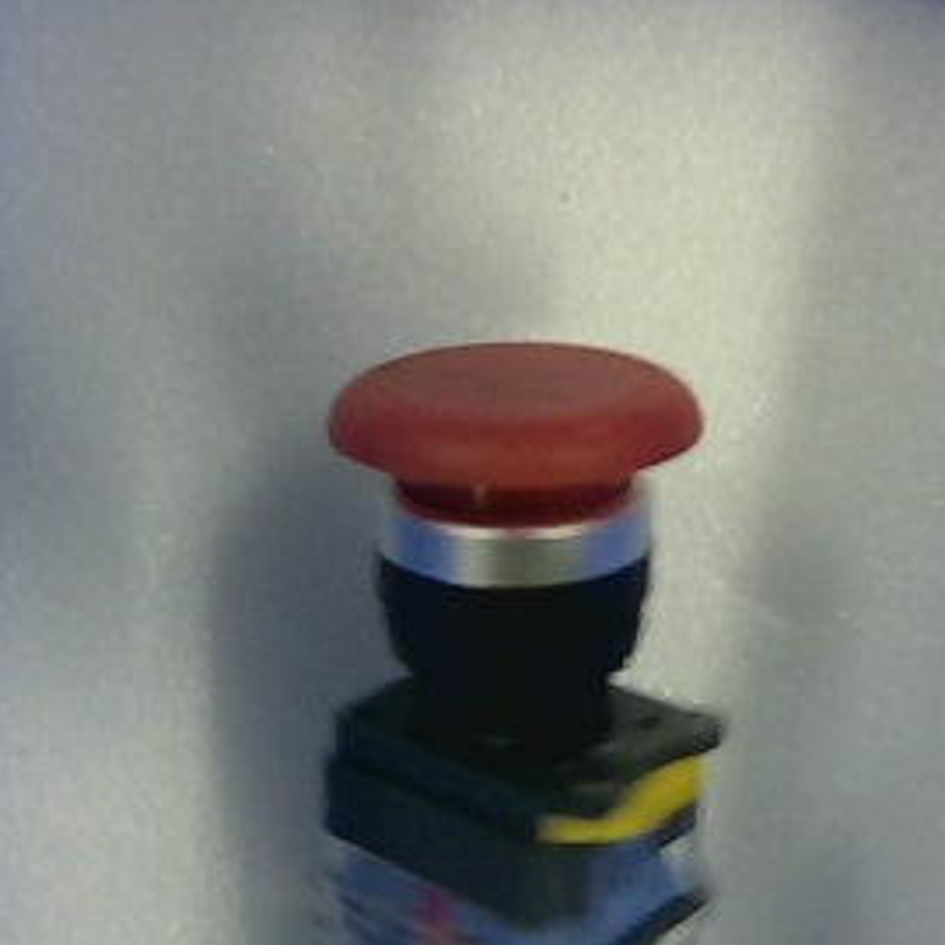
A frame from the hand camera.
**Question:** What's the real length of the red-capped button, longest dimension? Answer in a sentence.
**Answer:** The estimated length of the red-capped button is 3.8 cm.

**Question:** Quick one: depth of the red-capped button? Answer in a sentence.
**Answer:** The range from the camera to the red-capped button is 15.7 cm.

